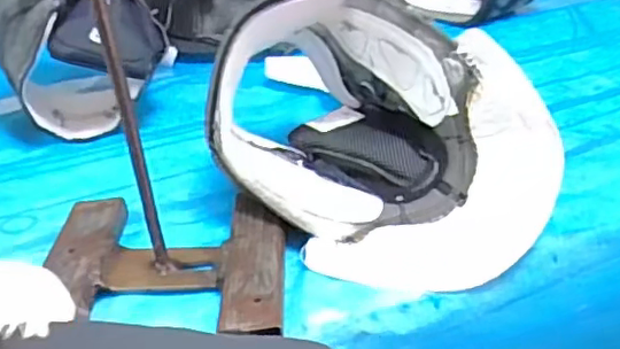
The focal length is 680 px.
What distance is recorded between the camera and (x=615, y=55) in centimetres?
84.0

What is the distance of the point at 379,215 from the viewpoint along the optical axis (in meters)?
0.517

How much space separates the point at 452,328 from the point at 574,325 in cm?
14.2

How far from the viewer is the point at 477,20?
3.116 feet

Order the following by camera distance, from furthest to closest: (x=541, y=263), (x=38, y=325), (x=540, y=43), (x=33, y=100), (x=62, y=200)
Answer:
(x=540, y=43), (x=33, y=100), (x=62, y=200), (x=541, y=263), (x=38, y=325)

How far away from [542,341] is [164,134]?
41.7 centimetres

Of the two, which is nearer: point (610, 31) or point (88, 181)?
point (88, 181)

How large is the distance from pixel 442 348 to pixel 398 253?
0.076 m

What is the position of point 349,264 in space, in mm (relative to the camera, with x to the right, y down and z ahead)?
(28, 64, 482)

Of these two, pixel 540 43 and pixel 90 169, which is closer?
pixel 90 169

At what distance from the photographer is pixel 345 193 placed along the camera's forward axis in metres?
0.535

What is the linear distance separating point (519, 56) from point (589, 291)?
409 mm

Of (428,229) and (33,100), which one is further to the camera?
(33,100)

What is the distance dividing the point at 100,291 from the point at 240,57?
0.209 m

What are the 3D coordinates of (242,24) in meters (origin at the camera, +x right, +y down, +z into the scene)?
(-0.051, -0.114, 0.527)

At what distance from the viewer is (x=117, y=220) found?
0.545 meters

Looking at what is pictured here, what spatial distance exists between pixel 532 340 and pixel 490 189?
0.436 feet

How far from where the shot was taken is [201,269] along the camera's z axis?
1.613 ft

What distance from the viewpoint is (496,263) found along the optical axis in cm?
46.5

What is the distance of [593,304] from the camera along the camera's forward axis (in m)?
0.541

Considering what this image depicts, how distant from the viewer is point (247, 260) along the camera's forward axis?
471mm

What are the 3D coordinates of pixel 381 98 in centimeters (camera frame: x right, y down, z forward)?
(6.2, -6.6, 59.0)

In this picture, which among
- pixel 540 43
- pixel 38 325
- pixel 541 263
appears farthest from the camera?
pixel 540 43
